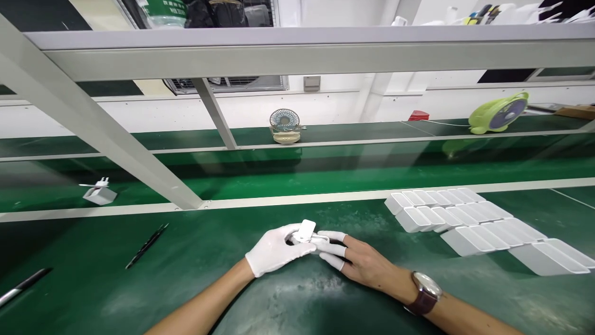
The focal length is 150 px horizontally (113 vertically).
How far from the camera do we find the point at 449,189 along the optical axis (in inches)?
16.86

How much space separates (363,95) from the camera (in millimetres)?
1955

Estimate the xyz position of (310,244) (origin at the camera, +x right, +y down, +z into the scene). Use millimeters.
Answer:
(25, 188, 272)

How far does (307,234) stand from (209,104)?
2.285 ft

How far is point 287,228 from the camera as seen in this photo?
310 millimetres

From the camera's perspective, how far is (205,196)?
491mm

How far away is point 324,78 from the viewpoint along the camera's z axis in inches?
70.29

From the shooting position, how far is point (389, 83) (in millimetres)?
1575

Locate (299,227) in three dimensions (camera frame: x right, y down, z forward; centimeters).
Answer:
(0.5, 16.9, 31.6)

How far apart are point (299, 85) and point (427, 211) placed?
217.1 cm

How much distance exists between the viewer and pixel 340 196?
0.432 metres

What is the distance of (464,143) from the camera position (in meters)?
1.001

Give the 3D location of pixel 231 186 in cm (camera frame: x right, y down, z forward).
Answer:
(-23.7, 9.1, 53.6)

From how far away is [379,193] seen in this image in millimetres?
438

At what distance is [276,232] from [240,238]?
12.4 centimetres
